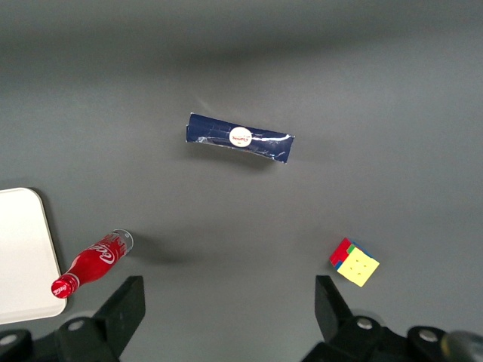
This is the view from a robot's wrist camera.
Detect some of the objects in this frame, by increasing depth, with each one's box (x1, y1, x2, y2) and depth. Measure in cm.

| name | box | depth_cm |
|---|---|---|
| red coca-cola bottle | [51, 229, 133, 299] | 45.2 |
| colorful puzzle cube | [330, 238, 380, 287] | 52.6 |
| white tray | [0, 188, 66, 324] | 57.8 |

